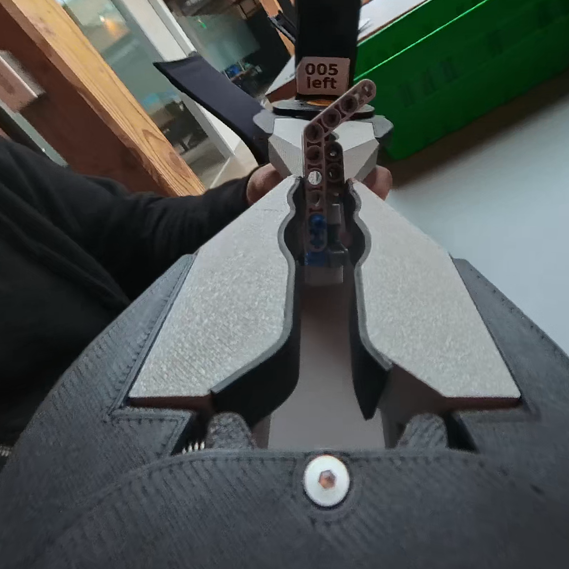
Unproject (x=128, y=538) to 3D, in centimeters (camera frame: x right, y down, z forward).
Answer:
(-1.7, 2.8, 5.3)

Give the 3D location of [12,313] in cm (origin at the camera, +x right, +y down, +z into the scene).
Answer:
(-19.5, 1.4, 31.2)

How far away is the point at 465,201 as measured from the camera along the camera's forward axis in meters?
0.278

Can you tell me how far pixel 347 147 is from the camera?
0.592 feet

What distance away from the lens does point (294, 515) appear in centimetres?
5.3

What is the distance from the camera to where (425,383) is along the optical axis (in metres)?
0.067

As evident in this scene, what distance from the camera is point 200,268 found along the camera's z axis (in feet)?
0.310

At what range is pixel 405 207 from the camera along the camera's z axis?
1.060 ft

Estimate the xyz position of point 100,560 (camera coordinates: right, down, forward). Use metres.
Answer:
(-0.020, 0.029, 0.052)

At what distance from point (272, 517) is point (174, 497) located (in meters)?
0.013

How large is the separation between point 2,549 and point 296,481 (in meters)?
0.036

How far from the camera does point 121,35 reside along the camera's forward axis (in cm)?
391.2

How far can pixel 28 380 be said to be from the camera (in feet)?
1.016

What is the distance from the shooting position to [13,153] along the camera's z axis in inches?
15.13
